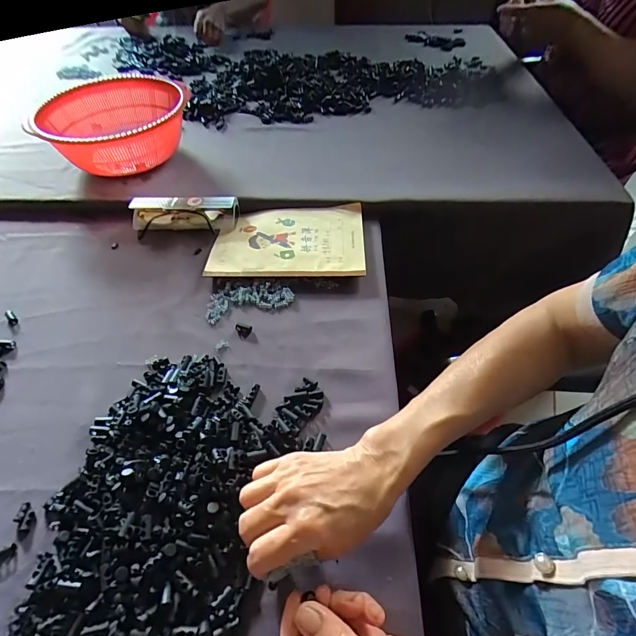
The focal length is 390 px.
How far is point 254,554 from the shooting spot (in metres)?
0.260

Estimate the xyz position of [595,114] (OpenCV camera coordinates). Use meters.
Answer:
(0.595, -0.438, 0.829)

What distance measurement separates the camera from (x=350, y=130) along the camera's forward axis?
2.521 ft

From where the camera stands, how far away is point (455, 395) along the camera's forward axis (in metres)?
0.317

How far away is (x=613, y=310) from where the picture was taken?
0.284 meters

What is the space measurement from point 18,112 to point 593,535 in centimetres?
112.1

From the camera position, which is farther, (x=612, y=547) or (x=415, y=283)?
(x=415, y=283)

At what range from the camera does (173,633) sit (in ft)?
0.895

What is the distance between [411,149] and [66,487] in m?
0.815

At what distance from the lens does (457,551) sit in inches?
13.34

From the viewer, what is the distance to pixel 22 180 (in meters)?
0.670

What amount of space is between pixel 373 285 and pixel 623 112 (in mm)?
766

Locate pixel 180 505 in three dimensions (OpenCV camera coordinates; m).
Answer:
(-0.114, 0.155, 0.320)

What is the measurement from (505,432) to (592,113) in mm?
804

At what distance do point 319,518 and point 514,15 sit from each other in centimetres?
107.6

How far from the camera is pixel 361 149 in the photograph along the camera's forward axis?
80.5 cm

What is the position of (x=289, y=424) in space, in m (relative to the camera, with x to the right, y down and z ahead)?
(-0.028, 0.104, 0.379)

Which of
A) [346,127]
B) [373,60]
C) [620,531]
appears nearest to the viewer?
[620,531]

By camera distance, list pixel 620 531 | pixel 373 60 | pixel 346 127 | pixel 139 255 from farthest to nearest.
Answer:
pixel 373 60 > pixel 346 127 > pixel 139 255 > pixel 620 531

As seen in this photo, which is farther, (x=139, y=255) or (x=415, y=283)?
(x=415, y=283)

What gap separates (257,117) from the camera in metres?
0.763

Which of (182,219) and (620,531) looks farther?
(182,219)

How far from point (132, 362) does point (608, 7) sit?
1103 millimetres
